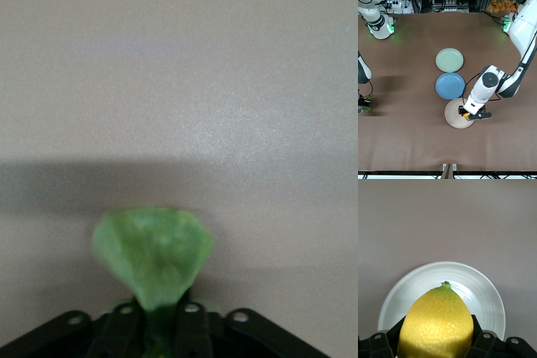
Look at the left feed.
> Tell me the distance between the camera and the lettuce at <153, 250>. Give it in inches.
5.2
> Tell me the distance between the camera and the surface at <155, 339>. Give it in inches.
4.7
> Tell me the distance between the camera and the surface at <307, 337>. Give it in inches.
6.3
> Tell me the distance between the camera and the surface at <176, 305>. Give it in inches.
4.7
